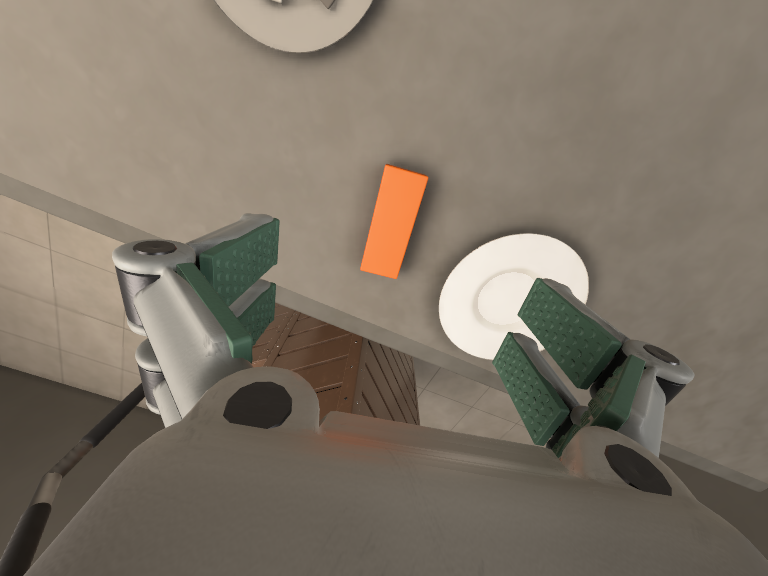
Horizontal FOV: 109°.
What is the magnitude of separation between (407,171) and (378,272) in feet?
0.41

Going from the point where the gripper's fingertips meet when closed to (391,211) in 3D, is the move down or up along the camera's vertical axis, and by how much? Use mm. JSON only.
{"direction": "up", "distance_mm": 94}

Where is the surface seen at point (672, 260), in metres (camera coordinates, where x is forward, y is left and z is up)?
(0.367, -0.384, 0.037)

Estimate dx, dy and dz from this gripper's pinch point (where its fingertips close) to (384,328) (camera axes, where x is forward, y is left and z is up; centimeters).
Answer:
(30.0, 0.6, -5.8)

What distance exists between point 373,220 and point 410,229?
45mm

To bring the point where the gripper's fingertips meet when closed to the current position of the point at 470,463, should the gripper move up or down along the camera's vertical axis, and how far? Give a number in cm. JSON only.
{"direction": "down", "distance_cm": 1.8}

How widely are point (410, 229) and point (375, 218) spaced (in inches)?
1.72

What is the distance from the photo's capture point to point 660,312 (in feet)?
1.32

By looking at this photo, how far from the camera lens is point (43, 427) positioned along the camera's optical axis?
1441 millimetres

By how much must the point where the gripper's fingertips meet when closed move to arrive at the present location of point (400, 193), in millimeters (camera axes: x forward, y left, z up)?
(184, -12, 112)

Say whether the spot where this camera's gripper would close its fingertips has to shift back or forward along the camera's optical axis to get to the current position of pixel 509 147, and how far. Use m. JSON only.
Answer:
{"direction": "forward", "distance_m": 0.183}

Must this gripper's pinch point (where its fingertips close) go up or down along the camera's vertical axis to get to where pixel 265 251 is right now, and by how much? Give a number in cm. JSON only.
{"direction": "up", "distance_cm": 1.9}

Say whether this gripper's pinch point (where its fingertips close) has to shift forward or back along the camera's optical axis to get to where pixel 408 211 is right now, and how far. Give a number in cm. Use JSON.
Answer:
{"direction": "forward", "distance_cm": 19.3}

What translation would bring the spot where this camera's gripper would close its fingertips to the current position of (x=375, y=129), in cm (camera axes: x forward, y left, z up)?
(17.9, 1.6, 18.2)

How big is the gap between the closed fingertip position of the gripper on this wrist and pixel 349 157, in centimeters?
25.3

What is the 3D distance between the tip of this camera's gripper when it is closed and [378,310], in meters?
0.29

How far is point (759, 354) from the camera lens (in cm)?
43.2

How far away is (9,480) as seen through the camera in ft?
4.10

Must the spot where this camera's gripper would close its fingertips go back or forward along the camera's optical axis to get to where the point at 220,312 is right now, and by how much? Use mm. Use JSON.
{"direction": "back", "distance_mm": 75}

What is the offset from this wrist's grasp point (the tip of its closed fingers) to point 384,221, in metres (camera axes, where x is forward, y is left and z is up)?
(0.199, 0.006, 0.084)
